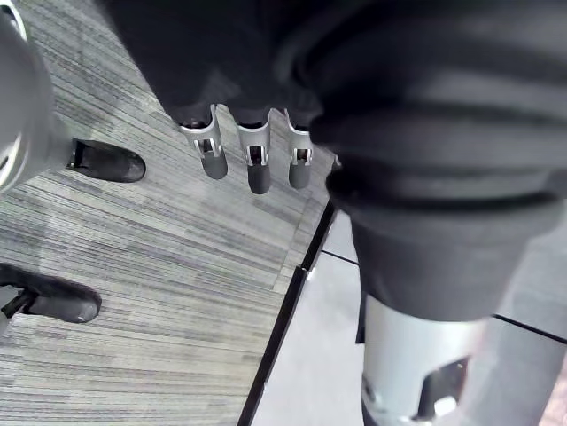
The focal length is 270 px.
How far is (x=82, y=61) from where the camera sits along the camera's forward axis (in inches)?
17.93

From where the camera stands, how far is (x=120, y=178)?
0.503 m

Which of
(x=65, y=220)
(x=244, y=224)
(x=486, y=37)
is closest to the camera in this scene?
(x=486, y=37)

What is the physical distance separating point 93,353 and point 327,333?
0.510m

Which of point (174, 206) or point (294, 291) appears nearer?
point (174, 206)

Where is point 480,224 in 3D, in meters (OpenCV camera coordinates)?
(0.037, 0.000, 0.051)

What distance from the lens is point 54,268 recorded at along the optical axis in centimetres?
49.9

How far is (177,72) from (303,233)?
72.5cm

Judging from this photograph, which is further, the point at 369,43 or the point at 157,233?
the point at 157,233

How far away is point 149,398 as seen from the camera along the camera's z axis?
646 millimetres

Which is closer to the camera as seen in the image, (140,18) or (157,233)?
(140,18)

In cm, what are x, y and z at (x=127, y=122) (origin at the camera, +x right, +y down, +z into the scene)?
(-31.0, -18.8, 50.8)

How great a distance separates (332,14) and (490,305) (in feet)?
0.233

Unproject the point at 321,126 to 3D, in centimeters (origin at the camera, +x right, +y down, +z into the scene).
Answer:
(0.7, -2.1, 5.9)

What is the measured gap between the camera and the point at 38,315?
0.502 m

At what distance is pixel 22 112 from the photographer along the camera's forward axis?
0.187m

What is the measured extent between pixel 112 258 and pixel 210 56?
60.0cm

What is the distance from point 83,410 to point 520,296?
33.99 inches

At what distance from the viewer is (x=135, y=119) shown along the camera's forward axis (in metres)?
0.514

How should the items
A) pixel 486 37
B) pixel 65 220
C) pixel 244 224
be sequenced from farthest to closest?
1. pixel 244 224
2. pixel 65 220
3. pixel 486 37

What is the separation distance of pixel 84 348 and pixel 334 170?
706 millimetres

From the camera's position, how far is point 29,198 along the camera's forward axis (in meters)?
0.460

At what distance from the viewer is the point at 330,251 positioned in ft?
2.410
